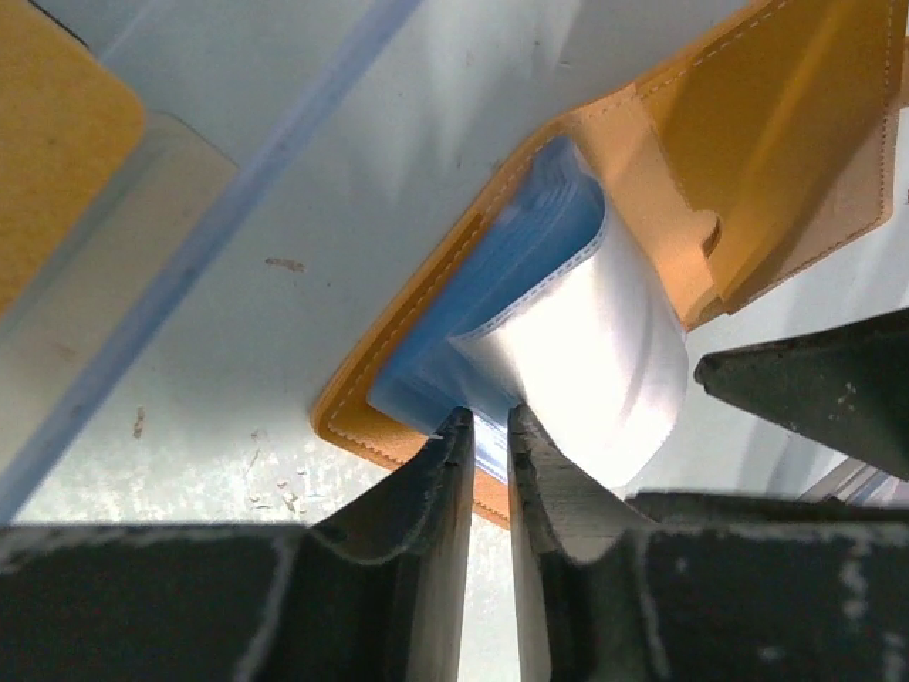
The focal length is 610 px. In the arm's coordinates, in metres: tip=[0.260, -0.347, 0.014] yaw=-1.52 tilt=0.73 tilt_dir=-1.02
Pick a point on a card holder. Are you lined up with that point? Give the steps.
Card holder: at (736, 148)
Spot straight below the gripper: (484, 420)
Offset right in the image ≈ 0.077 m
Offset up in the image ≈ 0.055 m
Image right, in the arm's axes = (cos(yaw), sin(yaw)) = (cos(-1.52), sin(-1.52)) = (0.051, -0.999)
Image up, in the arm's axes = (-sin(yaw), cos(yaw)) = (0.999, 0.051)
Move = offset right * image right + offset up * image up = 0.077 * (0.051, -0.999) + 0.055 * (0.999, 0.051) = (0.059, -0.074) m
Target = tip + move = (0.260, -0.347) + (0.059, -0.074) = (0.319, -0.421) m
Length of the move = sqrt(0.059^2 + (-0.074)^2) = 0.095 m
Lined up (within 0.02 m)? 0.095 >= 0.02, so no
